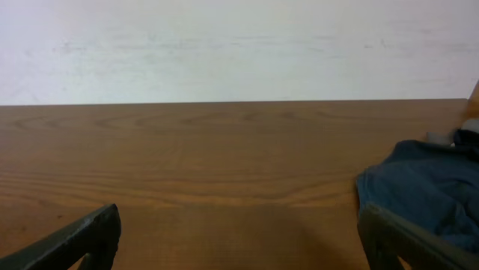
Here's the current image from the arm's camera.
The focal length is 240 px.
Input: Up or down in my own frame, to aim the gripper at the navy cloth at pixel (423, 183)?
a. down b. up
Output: a
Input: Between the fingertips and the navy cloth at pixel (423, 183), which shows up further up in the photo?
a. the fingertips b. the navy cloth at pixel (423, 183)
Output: b
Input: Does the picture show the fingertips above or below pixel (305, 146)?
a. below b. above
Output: a
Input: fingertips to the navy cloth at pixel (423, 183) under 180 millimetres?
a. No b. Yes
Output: a
